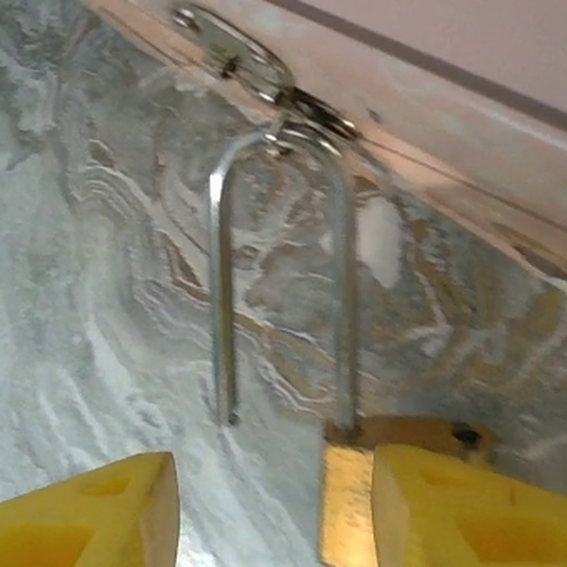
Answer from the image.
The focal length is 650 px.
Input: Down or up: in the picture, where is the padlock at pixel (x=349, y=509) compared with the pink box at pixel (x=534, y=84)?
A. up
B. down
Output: B.
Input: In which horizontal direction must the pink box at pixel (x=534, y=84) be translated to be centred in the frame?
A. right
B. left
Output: B.
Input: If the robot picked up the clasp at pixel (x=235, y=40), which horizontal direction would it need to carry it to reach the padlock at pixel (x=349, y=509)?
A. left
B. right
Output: B.
